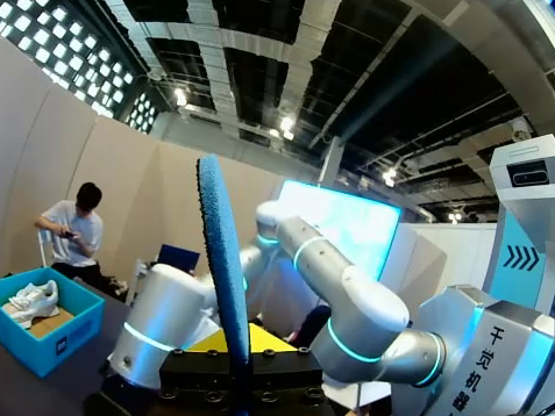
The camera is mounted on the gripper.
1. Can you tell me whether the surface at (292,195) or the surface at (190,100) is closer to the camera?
surface at (292,195)
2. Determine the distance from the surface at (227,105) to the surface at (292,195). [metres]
4.92
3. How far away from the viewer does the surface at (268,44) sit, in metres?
3.54
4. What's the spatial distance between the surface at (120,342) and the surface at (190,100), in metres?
7.57
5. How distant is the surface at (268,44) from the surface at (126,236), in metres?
3.69
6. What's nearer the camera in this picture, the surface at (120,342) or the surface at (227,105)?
surface at (120,342)
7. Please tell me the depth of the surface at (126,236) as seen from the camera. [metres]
2.39
